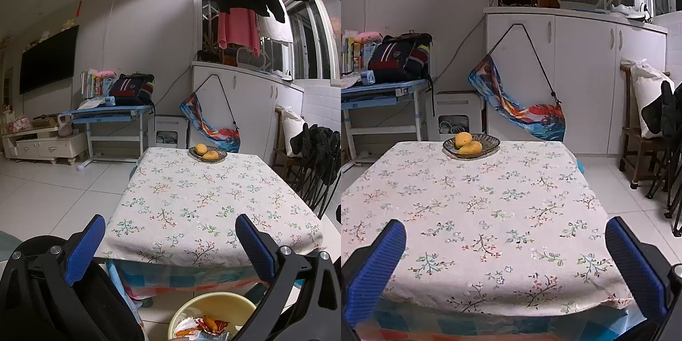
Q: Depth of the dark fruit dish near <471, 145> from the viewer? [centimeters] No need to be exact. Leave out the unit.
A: 60
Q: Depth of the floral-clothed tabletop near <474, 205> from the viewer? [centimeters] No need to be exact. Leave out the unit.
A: 41
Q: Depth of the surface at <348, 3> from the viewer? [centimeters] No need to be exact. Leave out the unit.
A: 125
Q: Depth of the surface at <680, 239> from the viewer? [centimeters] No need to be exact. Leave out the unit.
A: 88
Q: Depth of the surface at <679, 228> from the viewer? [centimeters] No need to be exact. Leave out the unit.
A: 92
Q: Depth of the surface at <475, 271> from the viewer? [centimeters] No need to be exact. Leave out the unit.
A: 27
